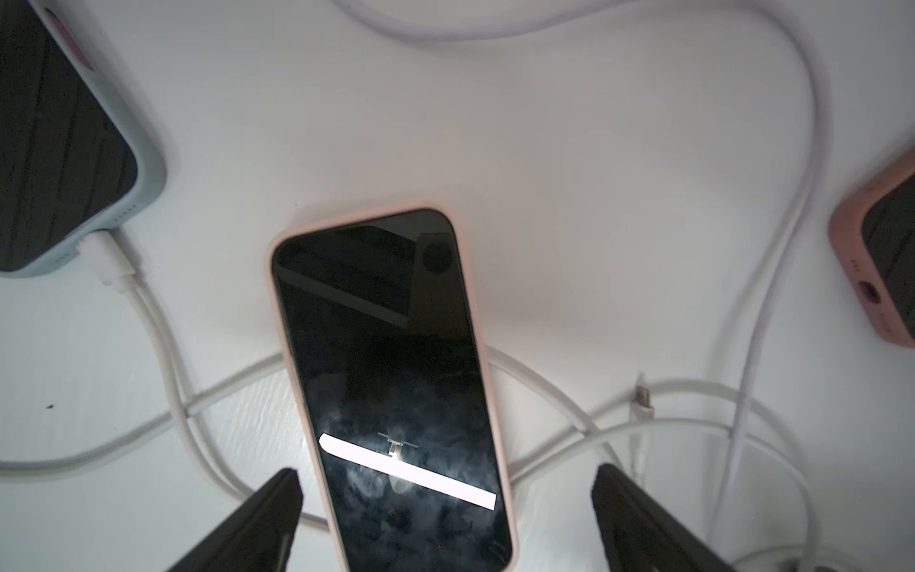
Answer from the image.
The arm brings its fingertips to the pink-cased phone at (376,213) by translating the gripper 30 mm to the left, 57 mm up and 64 mm forward.
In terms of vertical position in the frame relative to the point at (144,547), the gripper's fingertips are further up.
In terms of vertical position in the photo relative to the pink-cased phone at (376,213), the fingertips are further down.
